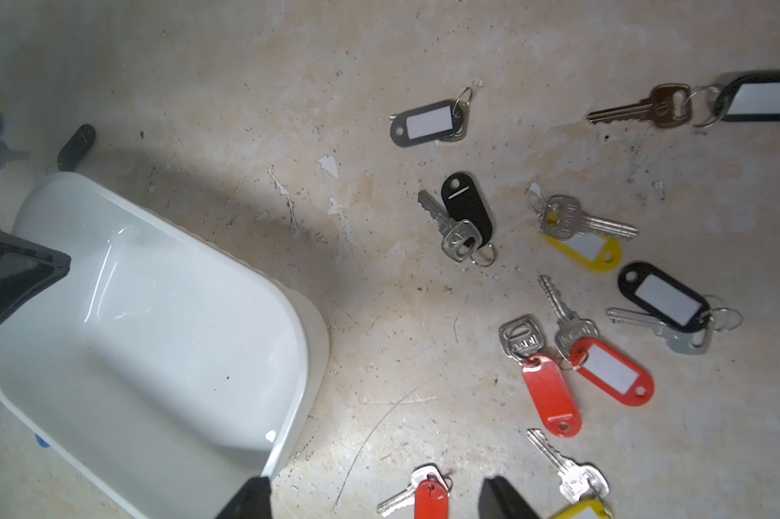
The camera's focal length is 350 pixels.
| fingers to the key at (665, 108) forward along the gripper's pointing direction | 16.4 centimeters |
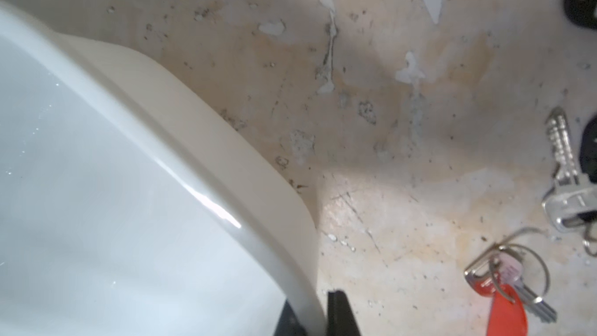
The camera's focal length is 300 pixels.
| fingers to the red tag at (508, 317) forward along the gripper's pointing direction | 3.3 centimeters |
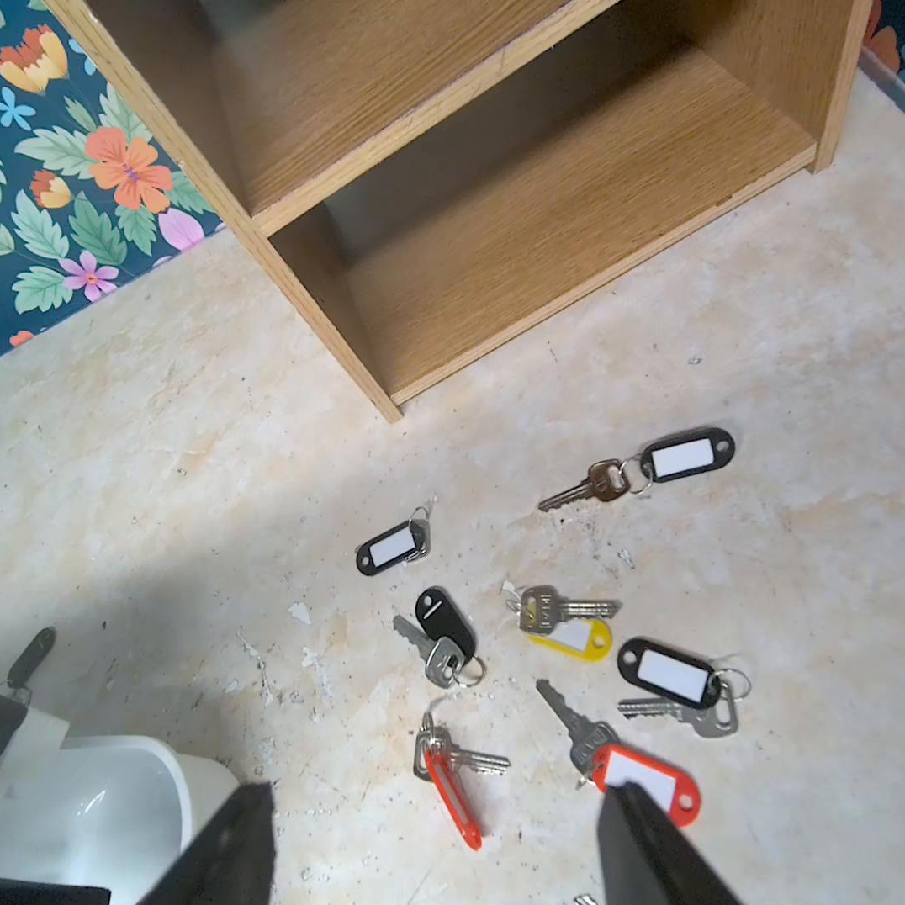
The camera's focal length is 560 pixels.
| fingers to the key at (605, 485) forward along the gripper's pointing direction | 23.3 centimeters |
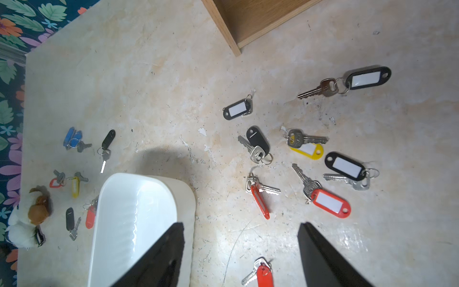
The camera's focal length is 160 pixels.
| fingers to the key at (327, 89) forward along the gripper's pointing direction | 17.3 centimeters |
